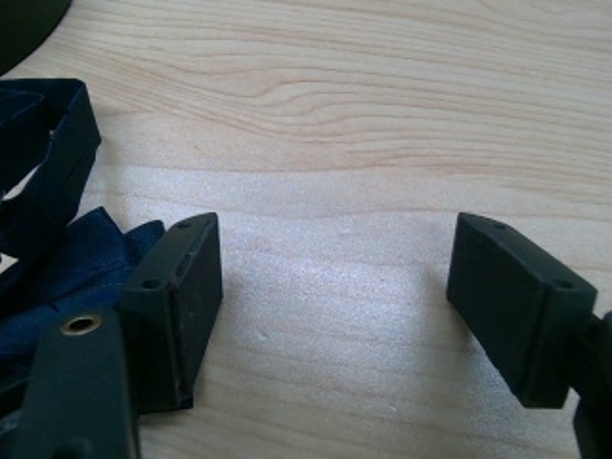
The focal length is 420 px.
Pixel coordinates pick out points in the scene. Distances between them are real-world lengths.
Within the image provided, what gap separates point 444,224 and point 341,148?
0.04m

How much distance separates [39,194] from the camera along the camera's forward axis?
93 millimetres

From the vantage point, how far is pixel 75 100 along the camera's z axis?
0.10 m

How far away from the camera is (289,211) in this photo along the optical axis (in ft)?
0.40

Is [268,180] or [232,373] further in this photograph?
[268,180]

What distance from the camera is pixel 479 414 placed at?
0.10 m

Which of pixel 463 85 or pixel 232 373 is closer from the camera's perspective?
pixel 232 373

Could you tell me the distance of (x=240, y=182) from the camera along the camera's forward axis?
0.411 feet

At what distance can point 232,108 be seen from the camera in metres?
0.14

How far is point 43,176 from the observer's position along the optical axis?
89 millimetres

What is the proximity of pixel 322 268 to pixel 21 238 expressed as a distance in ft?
0.24

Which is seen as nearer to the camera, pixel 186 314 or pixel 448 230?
pixel 186 314

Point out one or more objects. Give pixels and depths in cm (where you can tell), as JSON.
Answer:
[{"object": "table", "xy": [431, 123], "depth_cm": 13.8}, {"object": "bow tie", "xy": [12, 278]}]

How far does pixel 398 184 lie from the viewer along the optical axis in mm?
127

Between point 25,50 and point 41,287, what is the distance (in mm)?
104

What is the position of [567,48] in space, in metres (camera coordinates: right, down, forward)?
(0.099, -0.069, 0.158)

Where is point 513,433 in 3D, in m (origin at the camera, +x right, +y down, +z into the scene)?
(0.048, 0.047, 0.095)

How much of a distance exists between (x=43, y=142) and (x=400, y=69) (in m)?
0.12
